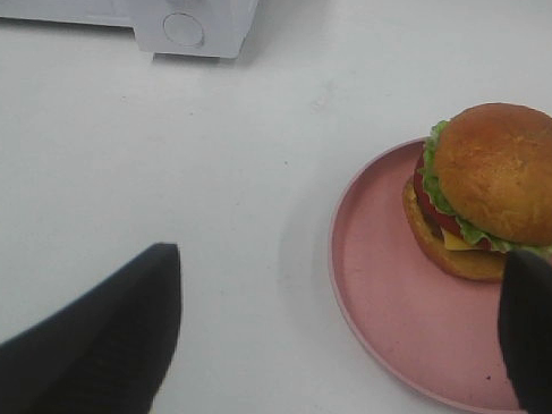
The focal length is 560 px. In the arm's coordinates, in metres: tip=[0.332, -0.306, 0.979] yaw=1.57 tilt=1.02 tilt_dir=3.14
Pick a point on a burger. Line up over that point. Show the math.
Burger: pixel (500, 185)
Spot straight below the gripper: below the image
Gap right in the image ≈ 0.097 m
Gap up in the image ≈ 0.135 m
Image right, in the arm's axes = (cos(yaw), sin(yaw)) = (cos(1.57), sin(1.57)) = (0.001, 1.000)
Image up, in the arm's axes = (-sin(yaw), cos(yaw)) = (-1.000, 0.001)
Move = gap right · image right + gap up · image up = 0.097 · (0.001, 1.000) + 0.135 · (-1.000, 0.001) = (-0.135, 0.097) m
Goal = tip + move = (0.332, -0.306) + (-0.135, 0.097) = (0.197, -0.209) m
Distance to move = √((-0.135)² + 0.097²) = 0.166 m
Lined up to begin with (within 0.02 m)? 0.166 ≥ 0.02, so no
